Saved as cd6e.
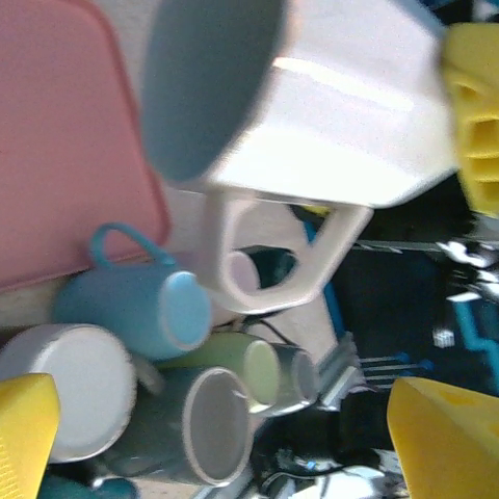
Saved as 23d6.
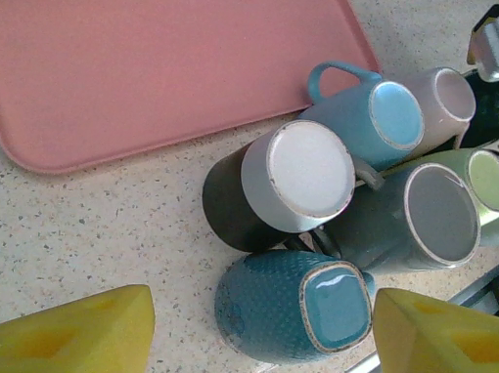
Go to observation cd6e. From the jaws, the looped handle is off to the left as seen in the photo.
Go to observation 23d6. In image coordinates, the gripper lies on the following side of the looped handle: left.
